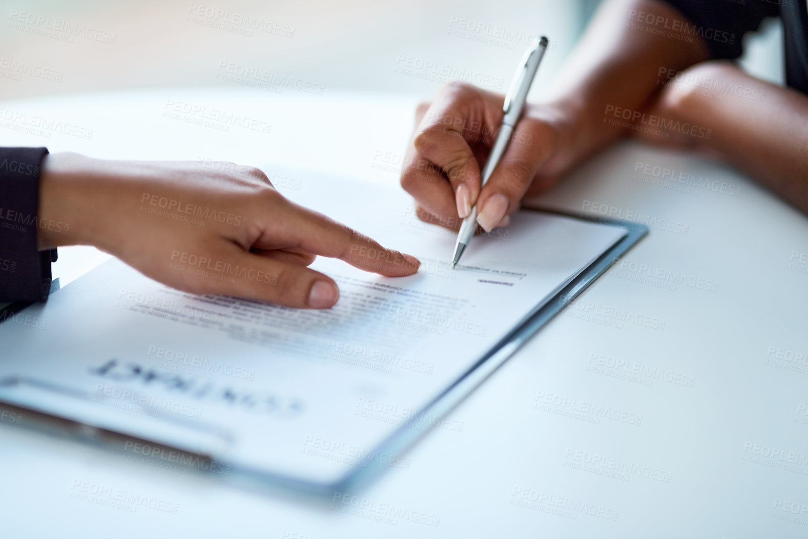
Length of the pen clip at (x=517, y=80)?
3.7 centimetres.
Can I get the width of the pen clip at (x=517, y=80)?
0.5 centimetres.
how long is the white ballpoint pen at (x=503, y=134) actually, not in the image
12.9 centimetres.
